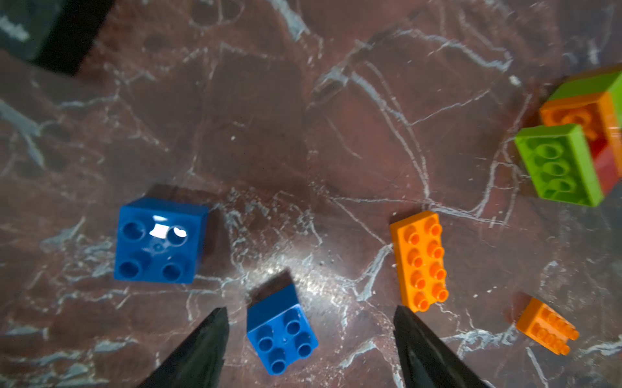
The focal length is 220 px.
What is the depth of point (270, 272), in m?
0.13
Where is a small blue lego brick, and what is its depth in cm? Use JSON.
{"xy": [282, 336], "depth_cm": 12.1}
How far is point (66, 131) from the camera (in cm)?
9.7
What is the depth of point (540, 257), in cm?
19.8
